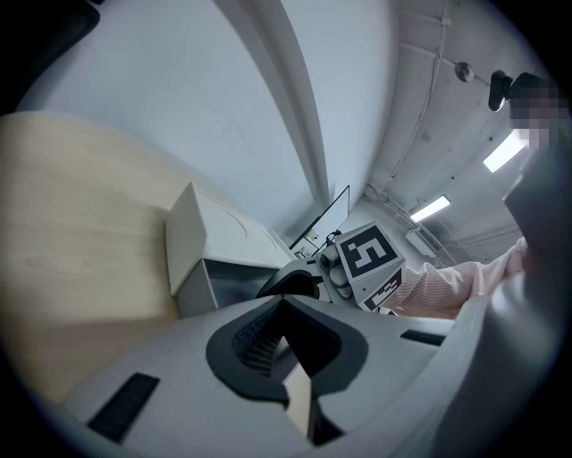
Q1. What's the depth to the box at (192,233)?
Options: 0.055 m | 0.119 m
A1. 0.119 m

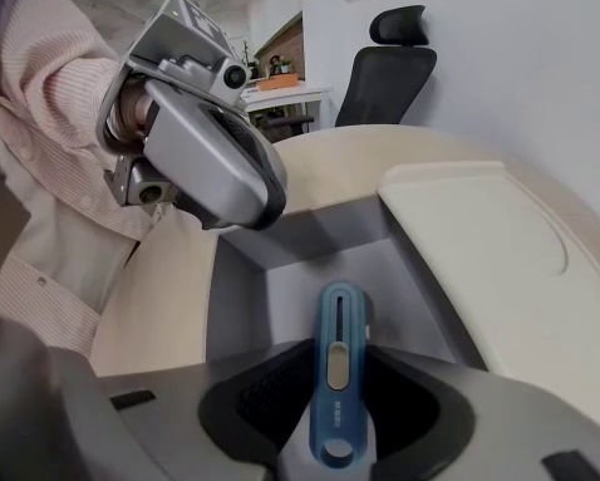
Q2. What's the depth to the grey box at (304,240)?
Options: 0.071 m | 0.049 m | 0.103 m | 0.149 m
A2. 0.149 m

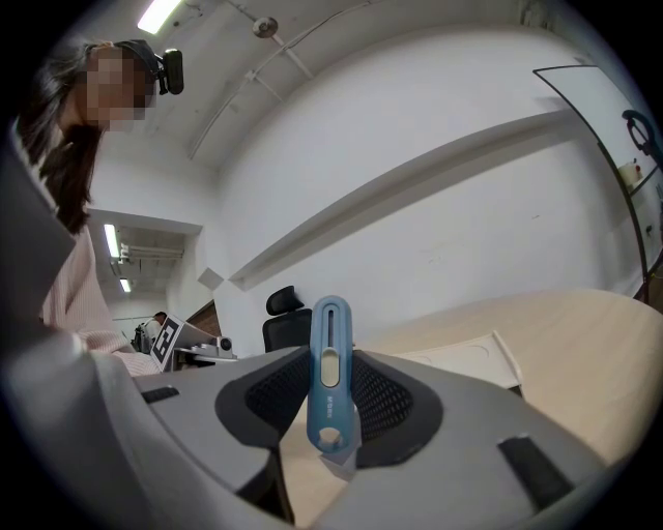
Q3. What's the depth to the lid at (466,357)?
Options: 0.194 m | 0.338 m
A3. 0.194 m

